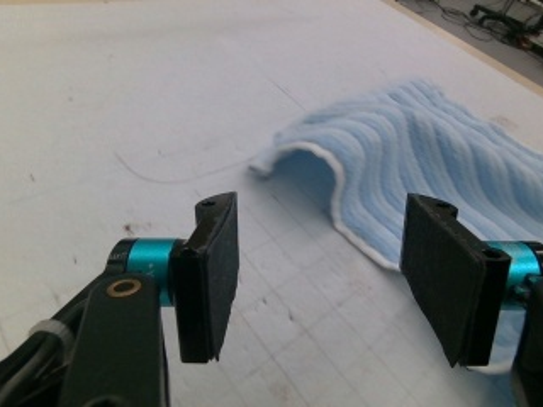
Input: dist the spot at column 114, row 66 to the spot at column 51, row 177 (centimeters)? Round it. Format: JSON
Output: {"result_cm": 12}
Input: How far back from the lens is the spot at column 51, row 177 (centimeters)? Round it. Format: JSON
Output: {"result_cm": 19}
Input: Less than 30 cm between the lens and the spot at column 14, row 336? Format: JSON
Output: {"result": true}
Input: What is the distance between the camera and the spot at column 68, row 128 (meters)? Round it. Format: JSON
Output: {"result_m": 0.22}
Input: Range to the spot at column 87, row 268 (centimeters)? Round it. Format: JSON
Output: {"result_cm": 16}
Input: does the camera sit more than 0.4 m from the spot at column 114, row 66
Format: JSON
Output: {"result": false}
